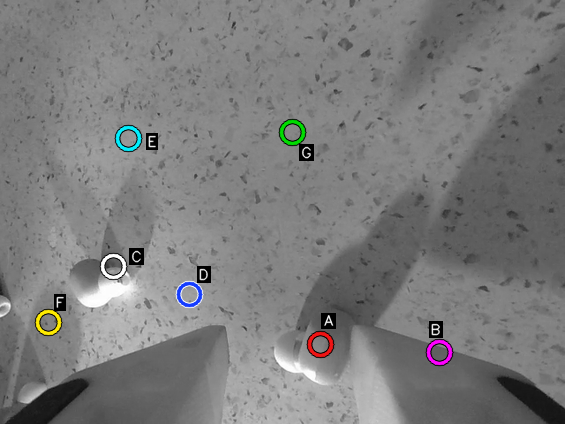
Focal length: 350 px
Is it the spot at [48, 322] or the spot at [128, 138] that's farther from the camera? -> spot at [48, 322]
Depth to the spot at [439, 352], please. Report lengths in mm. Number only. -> 73
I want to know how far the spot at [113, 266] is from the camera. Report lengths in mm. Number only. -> 154
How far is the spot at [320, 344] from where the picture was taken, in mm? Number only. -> 101
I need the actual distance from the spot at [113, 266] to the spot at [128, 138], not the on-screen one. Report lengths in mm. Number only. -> 57
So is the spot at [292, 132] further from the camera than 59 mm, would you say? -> Yes.
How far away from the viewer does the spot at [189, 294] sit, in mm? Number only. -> 134
